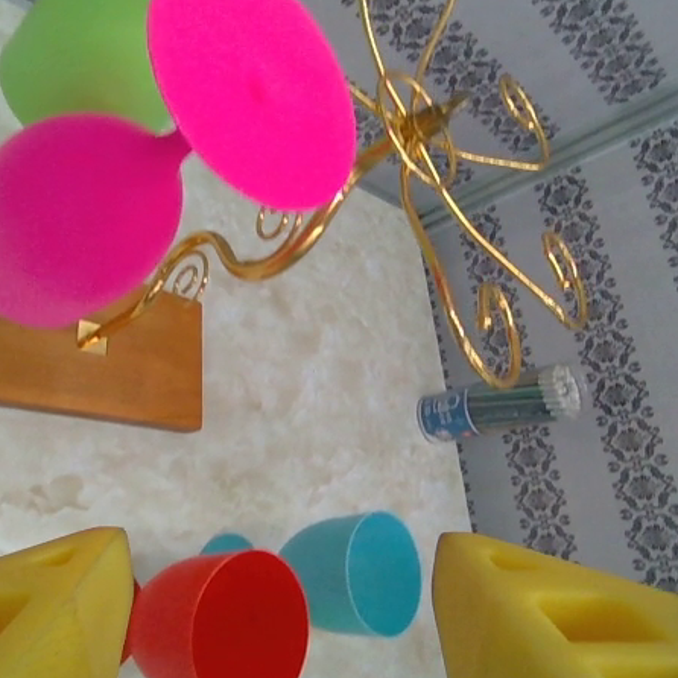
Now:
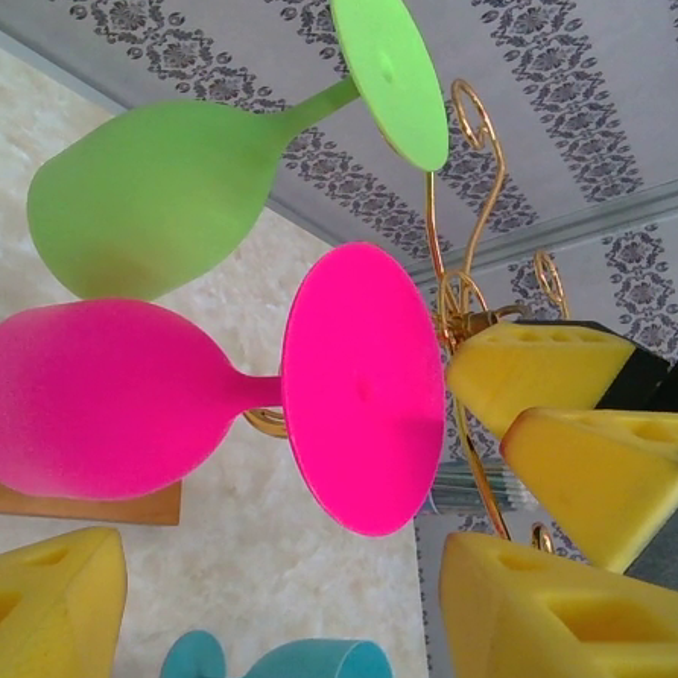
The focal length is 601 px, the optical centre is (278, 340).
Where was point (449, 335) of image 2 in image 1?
[397, 132]
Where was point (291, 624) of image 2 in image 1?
hidden
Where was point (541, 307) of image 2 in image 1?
[572, 222]
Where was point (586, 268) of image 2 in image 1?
[614, 174]
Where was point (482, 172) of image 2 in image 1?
[490, 83]
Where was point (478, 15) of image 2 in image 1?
out of view
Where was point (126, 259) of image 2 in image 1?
[86, 97]
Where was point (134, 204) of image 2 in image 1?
[82, 35]
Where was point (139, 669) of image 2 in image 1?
[172, 563]
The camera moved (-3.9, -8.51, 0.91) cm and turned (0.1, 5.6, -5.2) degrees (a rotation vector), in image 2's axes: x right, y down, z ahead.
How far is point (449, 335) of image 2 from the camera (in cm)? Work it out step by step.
In image 1: (397, 132)
Lens distortion: small
Corrected for the turn = (397, 132) rotated by (-0.1, -5.6, 5.2) degrees = (355, 145)
Shift in y = 145 - 335 = -190 px
Pixels from centre = 145 - 340 = -195 px
Depth = (focal length * move down - pixels from centre * move ahead) / shift = (601 * (-8.51) - (-195) * 0.91) / (-190) = (-5114.51 - (-177.45)) / (-190) = -4937.06 / (-190) = 26.0 cm
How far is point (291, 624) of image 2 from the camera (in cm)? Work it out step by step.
In image 1: hidden, so can't triangulate
Depth: about 60.5 cm
